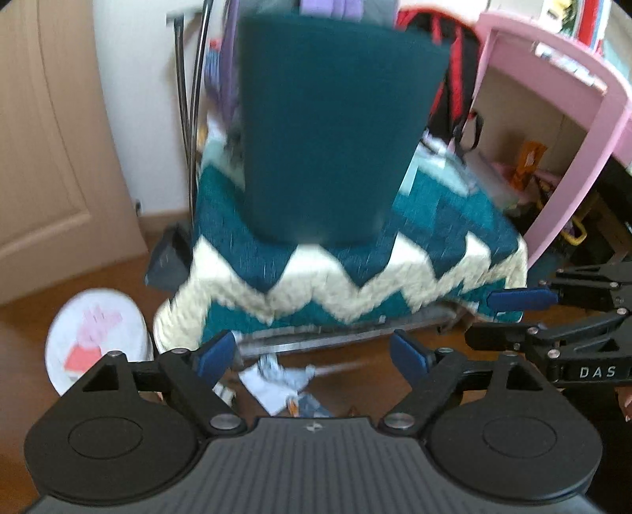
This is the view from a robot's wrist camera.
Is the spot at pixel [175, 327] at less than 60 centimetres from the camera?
yes
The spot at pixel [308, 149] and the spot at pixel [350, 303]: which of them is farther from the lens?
the spot at pixel [350, 303]
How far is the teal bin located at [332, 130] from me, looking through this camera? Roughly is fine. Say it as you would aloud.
twenty-seven centimetres
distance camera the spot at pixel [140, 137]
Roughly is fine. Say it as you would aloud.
sixty-five centimetres
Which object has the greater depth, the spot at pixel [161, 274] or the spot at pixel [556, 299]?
the spot at pixel [161, 274]
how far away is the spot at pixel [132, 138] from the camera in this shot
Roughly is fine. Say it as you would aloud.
sixty-four centimetres
